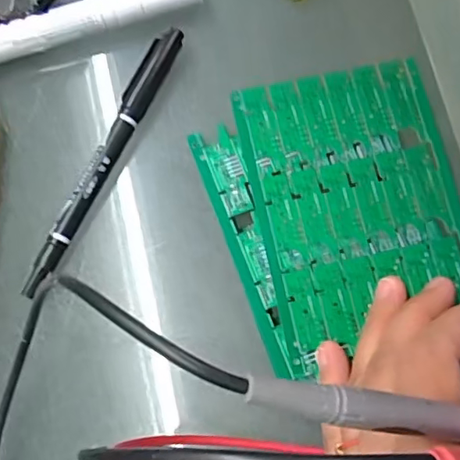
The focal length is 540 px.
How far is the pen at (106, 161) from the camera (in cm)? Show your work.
Opposite edges: (176, 28), (26, 297)
True span across the line of sight ~ 14.0 cm
Span in the image = sqrt((176 - 26)**2 + (297 - 28)**2) = 308 px
Distance from the camera = focal length * true span / span in the image = 540 * 14.0 / 308 = 24.5 cm
